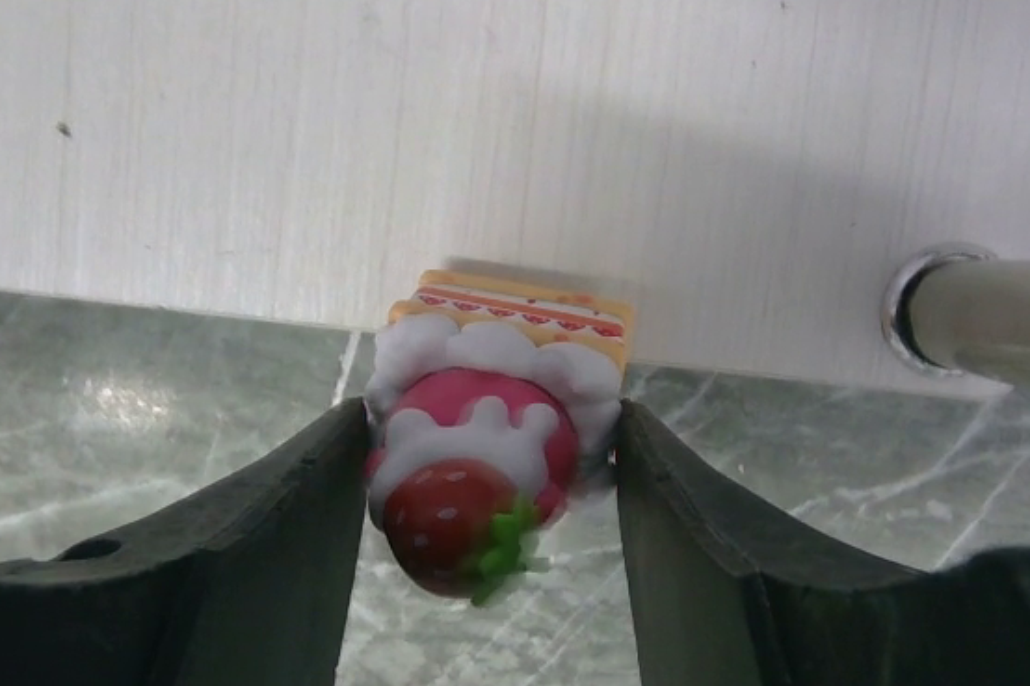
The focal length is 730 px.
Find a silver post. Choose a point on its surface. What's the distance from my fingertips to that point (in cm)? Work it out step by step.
Where the fingertips would meet: pixel (491, 415), depth ≈ 14.9 cm
Silver post: pixel (963, 311), depth ≈ 15.7 cm
Ahead = object depth − fingertip depth = 15.7 − 14.9 = 0.8 cm
Right of the fingertips ≈ 10.2 cm
Down from the fingertips ≈ -2.1 cm
Straight-line distance = √(ahead² + right² + down²) = √(0.8² + 10.2² + (-2.1)²) = 10.4 cm
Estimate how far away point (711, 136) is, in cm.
16.8
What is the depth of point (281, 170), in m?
0.17
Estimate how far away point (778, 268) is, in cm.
17.0
